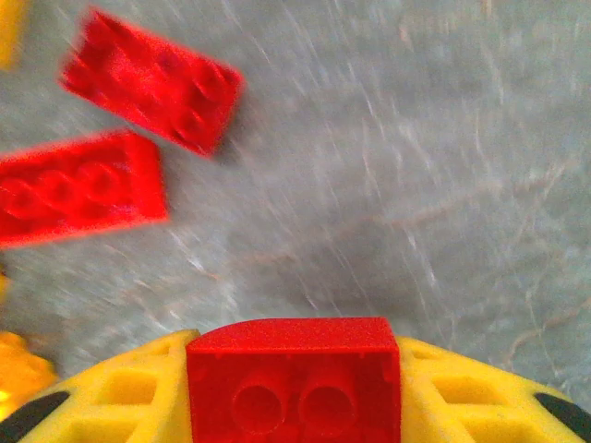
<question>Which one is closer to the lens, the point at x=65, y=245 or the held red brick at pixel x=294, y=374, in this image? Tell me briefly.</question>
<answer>The held red brick at pixel x=294, y=374.</answer>
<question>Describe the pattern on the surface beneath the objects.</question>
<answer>The surface is grey with a marbled, stone-like pattern of pale and brownish veins.</answer>
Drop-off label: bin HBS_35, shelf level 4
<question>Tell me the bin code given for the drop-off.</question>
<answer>HBS_35</answer>
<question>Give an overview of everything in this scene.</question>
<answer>Yellow gripper fingers with dark tips hold a red toy brick at the bottom of the view, above a grey marbled surface. Two more red bricks lie on the surface at the upper left, and parts of yellow objects show along the left edge. The rest of the surface is clear.</answer>
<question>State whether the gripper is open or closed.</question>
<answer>The gripper is closed around a red brick.</answer>
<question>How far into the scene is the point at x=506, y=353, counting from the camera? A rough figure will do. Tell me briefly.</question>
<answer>It's about 0.13 m away.</answer>
